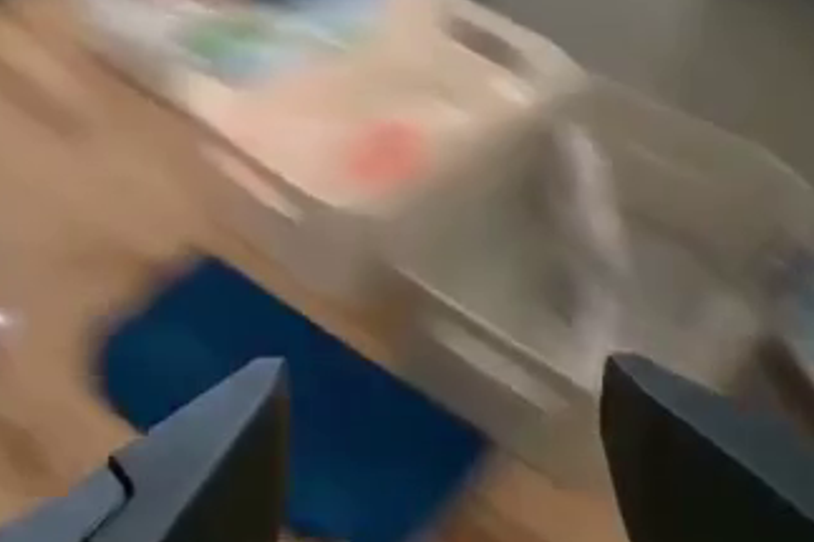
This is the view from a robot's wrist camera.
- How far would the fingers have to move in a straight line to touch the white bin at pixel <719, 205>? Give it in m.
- 0.389 m
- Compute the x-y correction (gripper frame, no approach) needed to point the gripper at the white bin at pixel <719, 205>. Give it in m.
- 0.173 m to the right, 0.077 m down
